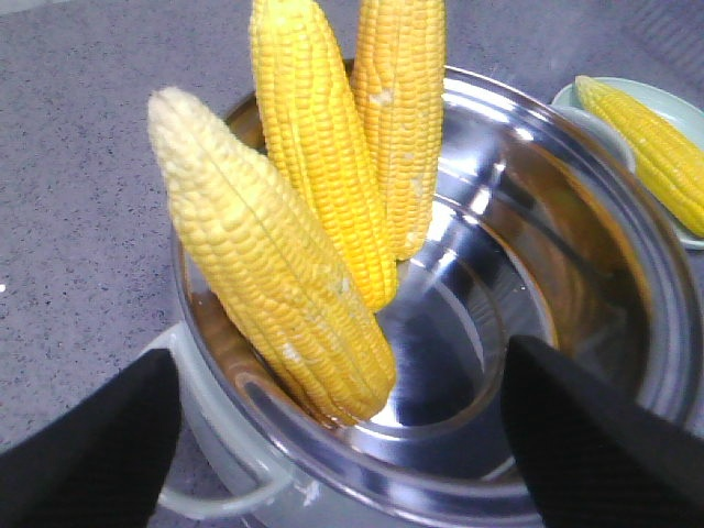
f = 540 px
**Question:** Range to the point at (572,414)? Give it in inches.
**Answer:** Roughly 3.4 inches.

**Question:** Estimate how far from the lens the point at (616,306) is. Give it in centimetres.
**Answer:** Roughly 27.6 centimetres.

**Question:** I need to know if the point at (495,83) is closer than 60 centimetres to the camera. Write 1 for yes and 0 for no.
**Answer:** 1

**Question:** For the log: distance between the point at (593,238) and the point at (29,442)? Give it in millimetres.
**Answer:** Roughly 286 millimetres.

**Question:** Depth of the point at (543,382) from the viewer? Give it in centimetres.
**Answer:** Roughly 9.7 centimetres.

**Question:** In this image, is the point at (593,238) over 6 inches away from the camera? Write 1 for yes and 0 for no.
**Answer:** 1

